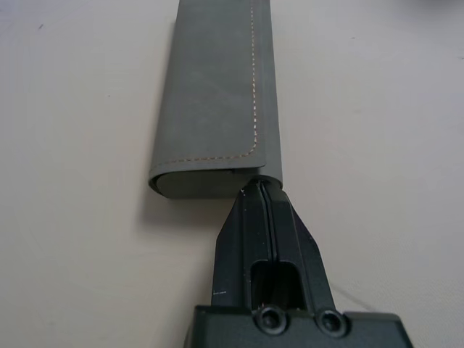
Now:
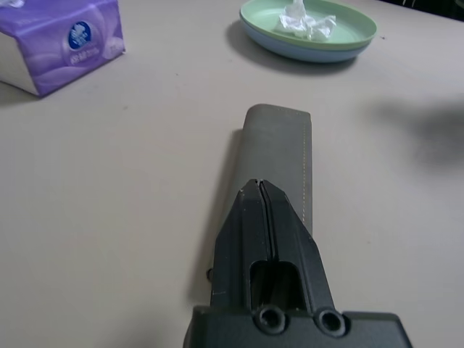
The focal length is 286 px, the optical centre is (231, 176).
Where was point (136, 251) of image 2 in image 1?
[82, 183]
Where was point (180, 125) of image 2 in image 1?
[110, 31]
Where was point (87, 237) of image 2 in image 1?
[26, 181]
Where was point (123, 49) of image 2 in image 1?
out of view
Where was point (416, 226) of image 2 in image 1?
[412, 79]
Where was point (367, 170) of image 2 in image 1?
[346, 27]
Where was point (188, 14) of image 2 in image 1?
out of view
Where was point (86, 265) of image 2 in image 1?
[31, 210]
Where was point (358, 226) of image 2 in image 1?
[339, 96]
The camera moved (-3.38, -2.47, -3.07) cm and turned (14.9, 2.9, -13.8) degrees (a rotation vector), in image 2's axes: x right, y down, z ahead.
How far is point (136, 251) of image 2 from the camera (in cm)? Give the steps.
In image 1: (82, 183)
Lens distortion: small
With the camera's turn undone = (82, 183) rotated by (-14.9, -2.9, 13.8) degrees = (53, 220)
Shift in x = 53 − 136 = -83 px
Pixels from centre = 53 − 231 = -178 px
Depth = (focal length × move right − pixels from centre × move ahead) / shift = (286 × (-3.38) − (-178) × (-3.07)) / (-83) = (-966.68 − 546.46) / (-83) = -1513.14 / (-83) = 18.2 cm
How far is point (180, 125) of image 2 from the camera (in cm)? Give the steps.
In image 1: (110, 31)
Lens distortion: small
With the camera's turn undone = (110, 31) rotated by (-14.9, -2.9, 13.8) degrees = (133, 90)
Shift in x = 133 − 180 = -47 px
Pixels from centre = 133 − 231 = -98 px
Depth = (focal length × move right − pixels from centre × move ahead) / shift = (286 × (-3.38) − (-98) × (-3.07)) / (-47) = (-966.68 − 300.86) / (-47) = -1267.54 / (-47) = 27.0 cm
